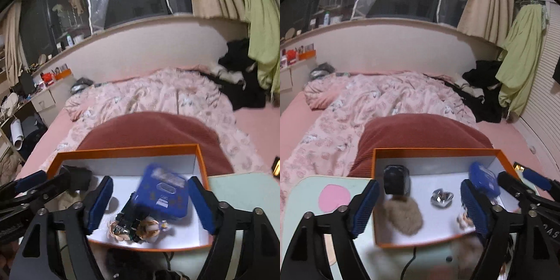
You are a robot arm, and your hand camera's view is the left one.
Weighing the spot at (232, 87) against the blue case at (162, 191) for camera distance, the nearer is the blue case at (162, 191).
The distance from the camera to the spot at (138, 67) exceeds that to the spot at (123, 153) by 90.2 cm.
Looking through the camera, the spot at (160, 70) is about 101.7 cm away.
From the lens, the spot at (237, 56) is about 63.2 cm away.
